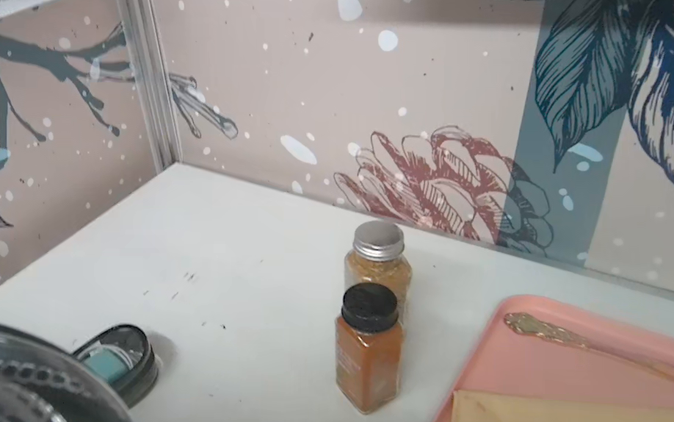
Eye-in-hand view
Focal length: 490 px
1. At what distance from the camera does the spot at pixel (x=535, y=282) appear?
around 0.605 metres
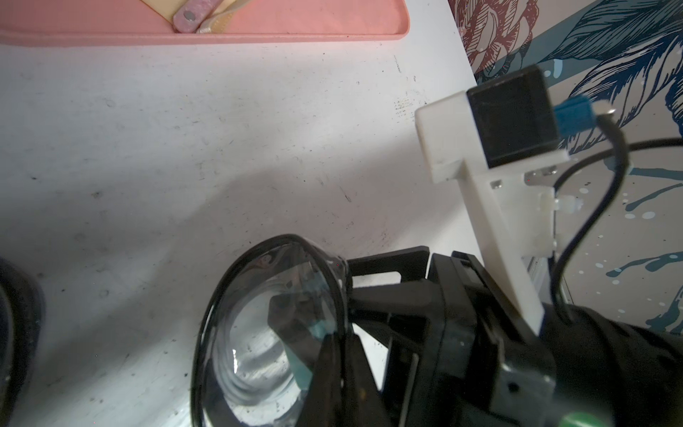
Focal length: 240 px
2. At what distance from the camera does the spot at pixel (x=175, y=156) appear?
around 0.149 metres
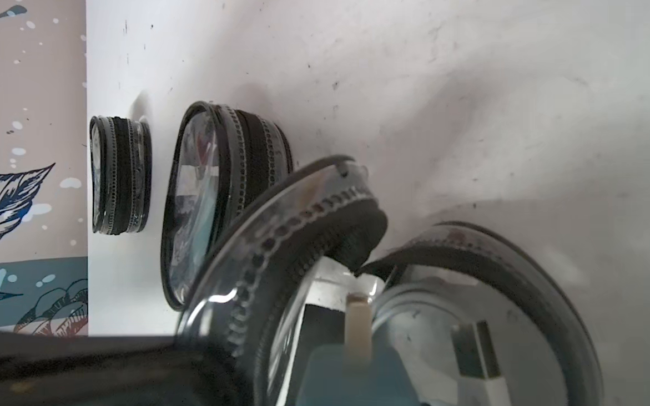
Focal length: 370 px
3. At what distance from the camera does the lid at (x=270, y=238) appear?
around 0.069 metres
